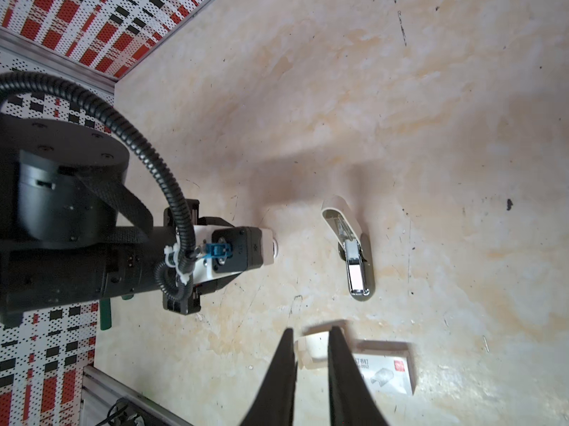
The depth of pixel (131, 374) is 53.4 cm.
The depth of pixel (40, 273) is 17.5 cm.
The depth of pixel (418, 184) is 22.5 cm.
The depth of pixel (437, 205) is 21.4 cm.
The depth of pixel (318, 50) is 31.1 cm.
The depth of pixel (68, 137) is 16.3 cm.
